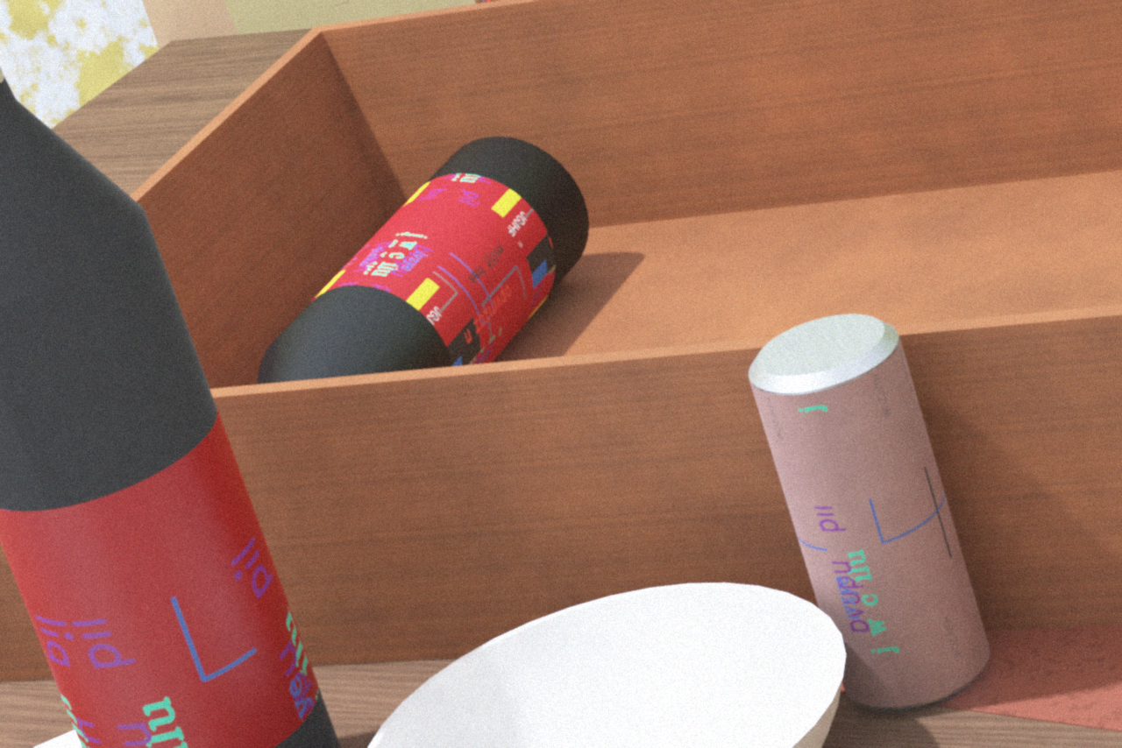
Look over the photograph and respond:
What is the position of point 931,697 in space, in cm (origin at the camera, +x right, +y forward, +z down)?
(12.8, 137.8, 11.2)

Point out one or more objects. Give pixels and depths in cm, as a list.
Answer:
- can (870, 511): 135.0 cm

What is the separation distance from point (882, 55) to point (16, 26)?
2.52 metres

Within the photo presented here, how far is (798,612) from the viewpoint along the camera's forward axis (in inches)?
54.25

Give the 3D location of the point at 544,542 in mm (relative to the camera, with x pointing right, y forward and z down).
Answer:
(-6, 1483, 63)

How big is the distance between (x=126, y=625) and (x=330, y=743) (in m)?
0.10

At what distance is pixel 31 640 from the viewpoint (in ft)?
5.29

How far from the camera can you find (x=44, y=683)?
161.8 centimetres

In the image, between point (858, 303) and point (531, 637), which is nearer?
point (531, 637)

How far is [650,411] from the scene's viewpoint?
1.44m

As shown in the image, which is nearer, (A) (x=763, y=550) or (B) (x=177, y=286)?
(A) (x=763, y=550)

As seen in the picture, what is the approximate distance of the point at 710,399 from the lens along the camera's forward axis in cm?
142.2

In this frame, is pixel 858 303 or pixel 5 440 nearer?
pixel 5 440

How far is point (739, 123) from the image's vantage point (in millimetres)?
1829

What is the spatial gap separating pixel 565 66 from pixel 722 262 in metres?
0.13

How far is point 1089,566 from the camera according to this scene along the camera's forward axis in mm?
1392

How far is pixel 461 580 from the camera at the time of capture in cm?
150.8

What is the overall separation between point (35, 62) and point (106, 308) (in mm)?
2910
